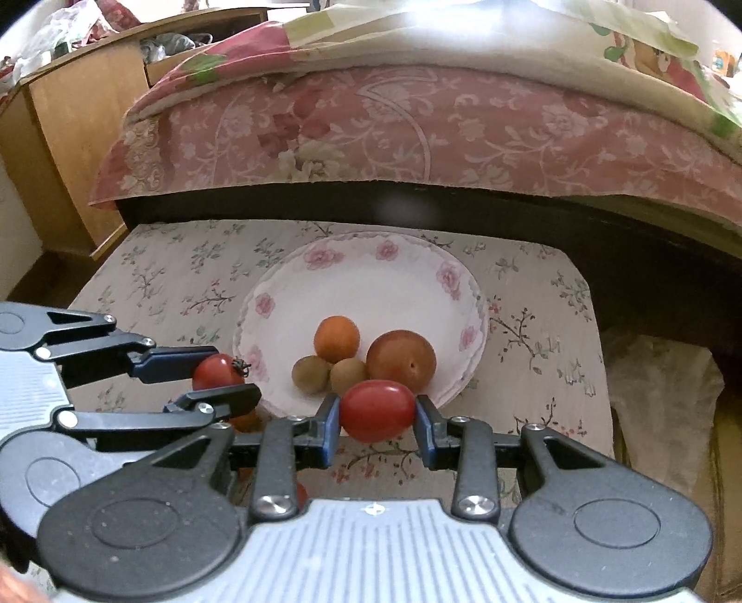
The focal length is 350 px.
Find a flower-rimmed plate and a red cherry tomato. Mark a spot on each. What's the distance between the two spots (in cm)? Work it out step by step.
Flower-rimmed plate: at (387, 281), depth: about 29.0 cm
Red cherry tomato: at (377, 409), depth: about 13.2 cm
Gap across the image: about 6.9 cm
Depth gap = 29.0 - 13.2 = 15.8 cm
Straight-line distance = sqrt(gap across the image^2 + depth gap^2) = sqrt(6.9^2 + 15.8^2) = 17.2 cm
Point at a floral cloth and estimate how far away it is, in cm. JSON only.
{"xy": [176, 283], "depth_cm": 33.3}
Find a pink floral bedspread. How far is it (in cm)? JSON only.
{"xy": [449, 126], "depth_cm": 27.0}
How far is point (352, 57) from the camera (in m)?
0.25
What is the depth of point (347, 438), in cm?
21.7
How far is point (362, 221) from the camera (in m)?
0.36
